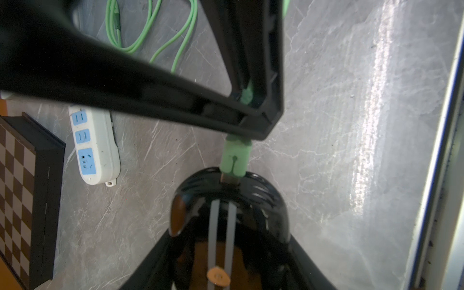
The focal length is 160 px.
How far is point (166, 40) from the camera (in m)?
0.190
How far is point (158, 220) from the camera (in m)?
0.223
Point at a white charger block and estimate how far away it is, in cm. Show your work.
Position in the image: (97, 153)
Edges: (75, 149), (114, 141)
Apparent span = √((114 − 75)² + (149 − 141)²) = 40 px
Actual span ≈ 5.4 cm
Distance from the camera = focal length × actual span ÷ apparent span = 160 × 5.4 ÷ 40 = 21.6 cm
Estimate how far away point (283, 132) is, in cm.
15.2
